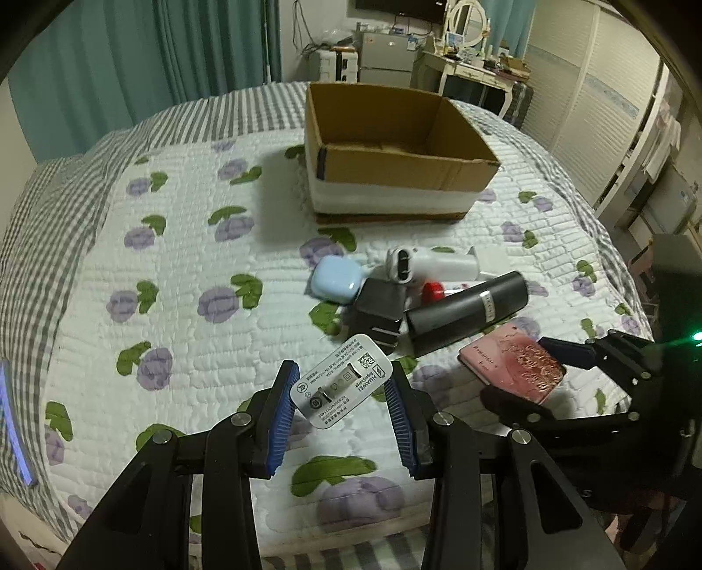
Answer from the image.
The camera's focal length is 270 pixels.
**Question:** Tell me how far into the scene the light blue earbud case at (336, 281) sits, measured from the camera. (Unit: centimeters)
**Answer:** 25.9 cm

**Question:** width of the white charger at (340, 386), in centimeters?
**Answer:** 2.2 cm

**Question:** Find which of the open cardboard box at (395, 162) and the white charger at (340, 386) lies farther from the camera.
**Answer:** The open cardboard box

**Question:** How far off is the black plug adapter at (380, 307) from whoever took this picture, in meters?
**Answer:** 0.215 m

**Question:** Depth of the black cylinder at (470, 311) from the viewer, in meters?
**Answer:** 0.214 m

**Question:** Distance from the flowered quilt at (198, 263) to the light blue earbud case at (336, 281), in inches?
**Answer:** 6.2 in

